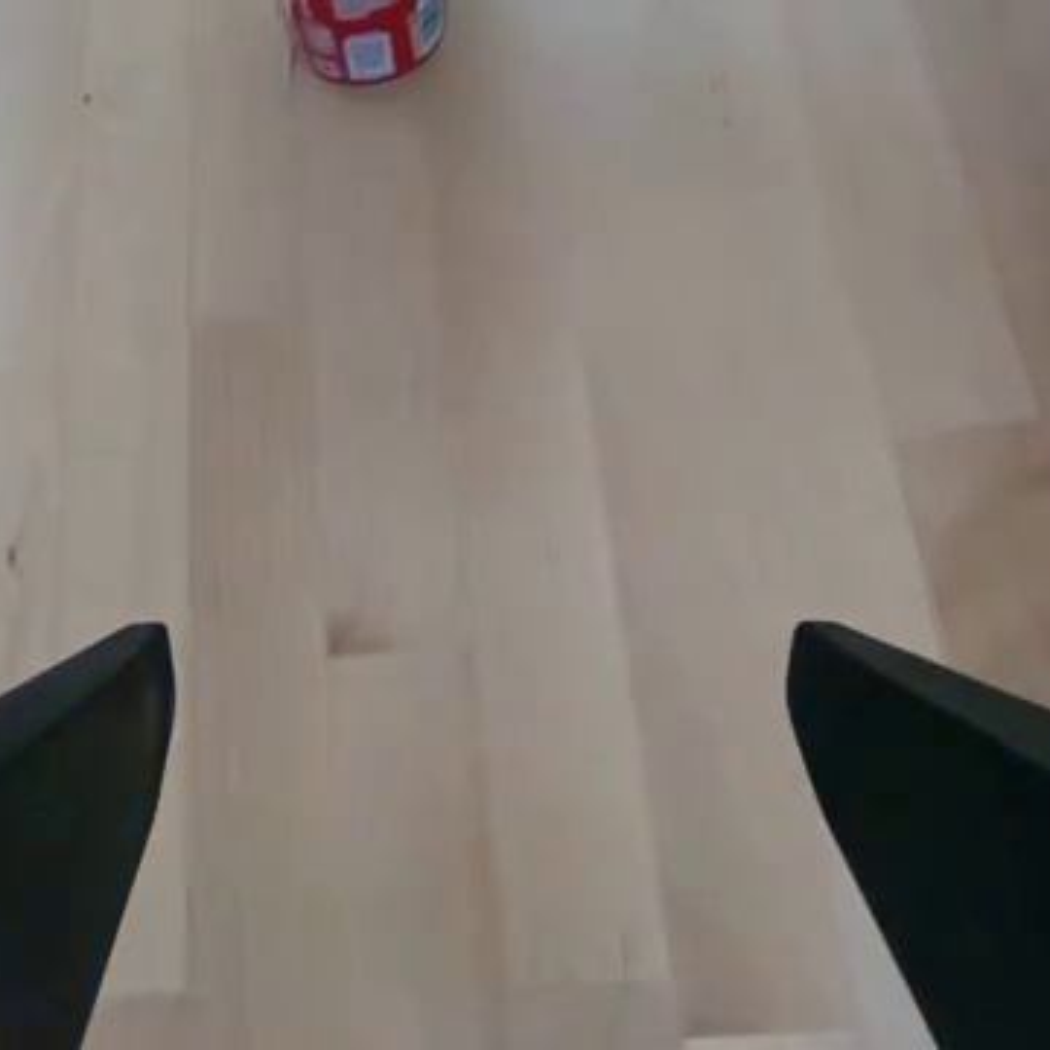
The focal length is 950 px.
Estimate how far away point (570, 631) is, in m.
0.300
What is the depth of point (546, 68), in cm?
37.1
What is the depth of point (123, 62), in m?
0.400
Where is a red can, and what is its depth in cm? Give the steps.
Location: (368, 42)
Edge pixels: (296, 42), (438, 42)
Span in pixels = 438 - 296 = 142 px
Real span ≈ 5.6 cm
Distance = focal length · real span / span in pixels = 950 · 5.6 / 142 = 37.5 cm
